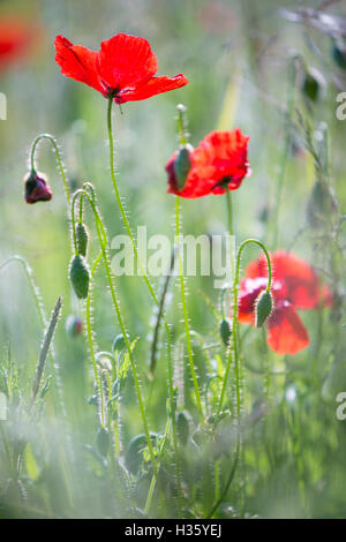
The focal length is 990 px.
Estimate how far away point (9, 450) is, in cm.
56.8
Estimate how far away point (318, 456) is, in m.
0.666
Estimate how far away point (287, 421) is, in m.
0.641
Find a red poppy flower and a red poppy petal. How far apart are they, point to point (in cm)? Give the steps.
Red poppy flower: at (115, 68), depth ≈ 51.8 cm
Red poppy petal: at (152, 88), depth ≈ 52.4 cm
Offset in the image plane ≈ 2.1 cm
Depth offset = 52.4 - 51.8 = 0.6 cm
Total distance = √(offset in the image plane² + depth offset²) = √(2.1² + 0.6²) = 2.2 cm
